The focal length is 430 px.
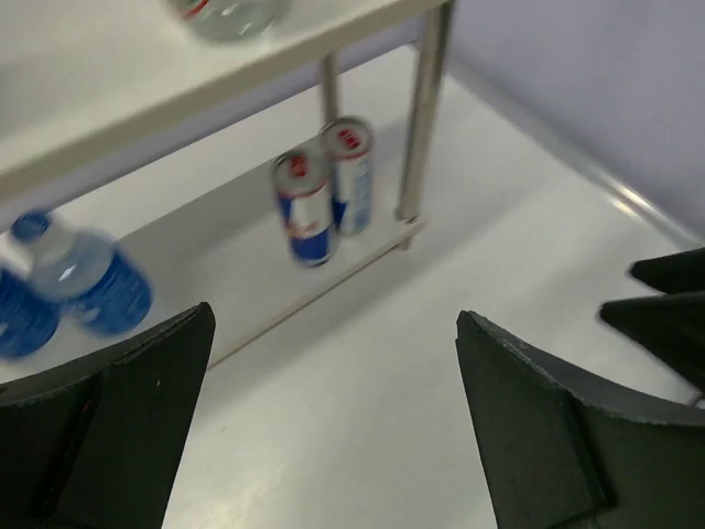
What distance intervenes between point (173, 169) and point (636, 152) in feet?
2.29

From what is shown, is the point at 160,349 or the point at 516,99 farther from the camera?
the point at 516,99

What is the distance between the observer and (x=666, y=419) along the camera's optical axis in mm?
61

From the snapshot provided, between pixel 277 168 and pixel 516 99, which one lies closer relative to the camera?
pixel 277 168

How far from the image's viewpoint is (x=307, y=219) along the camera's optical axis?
1.343 feet

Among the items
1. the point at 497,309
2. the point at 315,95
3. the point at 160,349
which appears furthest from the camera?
the point at 315,95

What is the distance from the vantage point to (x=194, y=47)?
9.27 inches

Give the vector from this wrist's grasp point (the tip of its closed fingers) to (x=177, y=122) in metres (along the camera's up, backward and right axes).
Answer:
(0.094, -0.078, -0.086)

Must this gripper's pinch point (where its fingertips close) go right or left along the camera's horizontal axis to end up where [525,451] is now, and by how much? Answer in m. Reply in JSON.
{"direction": "right", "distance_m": 0.043}

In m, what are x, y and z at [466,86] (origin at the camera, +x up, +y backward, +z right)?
(0.326, -0.773, 0.208)

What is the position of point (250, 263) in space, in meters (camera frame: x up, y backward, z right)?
(0.004, -0.493, -0.114)

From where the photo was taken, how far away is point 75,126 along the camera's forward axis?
0.673 feet

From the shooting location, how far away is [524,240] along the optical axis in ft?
1.92

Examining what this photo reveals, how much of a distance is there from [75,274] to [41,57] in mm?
136

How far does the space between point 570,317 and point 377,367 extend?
24.7 centimetres

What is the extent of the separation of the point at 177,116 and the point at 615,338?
52.7 cm

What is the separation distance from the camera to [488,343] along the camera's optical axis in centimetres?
11.5

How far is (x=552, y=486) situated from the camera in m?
0.08

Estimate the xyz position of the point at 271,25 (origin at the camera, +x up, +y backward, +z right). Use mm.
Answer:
(138, -245, -45)

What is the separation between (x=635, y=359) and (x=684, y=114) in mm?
334

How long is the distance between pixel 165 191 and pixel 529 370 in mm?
633

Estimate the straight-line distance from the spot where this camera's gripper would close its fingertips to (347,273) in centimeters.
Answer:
34.9

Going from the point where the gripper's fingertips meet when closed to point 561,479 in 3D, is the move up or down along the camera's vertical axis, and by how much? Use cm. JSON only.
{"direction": "down", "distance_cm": 1.9}

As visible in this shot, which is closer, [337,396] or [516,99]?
[337,396]

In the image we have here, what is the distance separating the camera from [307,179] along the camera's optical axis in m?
0.39

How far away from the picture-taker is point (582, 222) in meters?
0.60

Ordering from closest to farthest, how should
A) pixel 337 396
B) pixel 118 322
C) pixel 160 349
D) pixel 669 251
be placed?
pixel 160 349 → pixel 118 322 → pixel 337 396 → pixel 669 251
